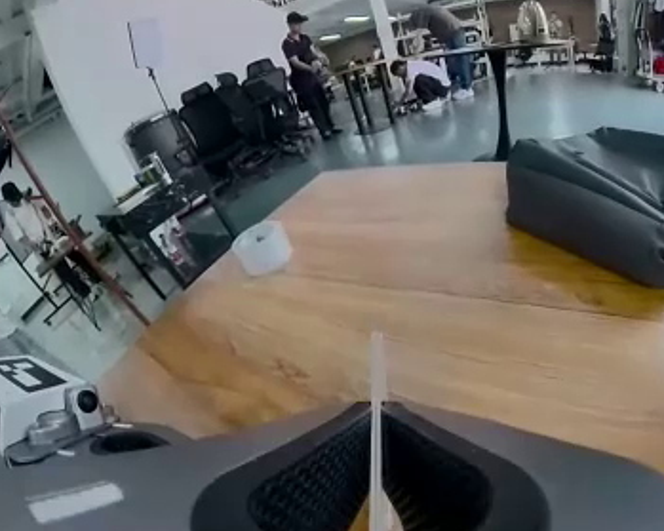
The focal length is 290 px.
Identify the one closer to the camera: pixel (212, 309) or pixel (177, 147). pixel (212, 309)
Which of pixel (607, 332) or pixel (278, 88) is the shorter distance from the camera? pixel (607, 332)
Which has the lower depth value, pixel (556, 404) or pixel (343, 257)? pixel (556, 404)
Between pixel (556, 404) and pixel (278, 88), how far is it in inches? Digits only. 137.9
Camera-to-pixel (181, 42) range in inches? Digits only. 107.0
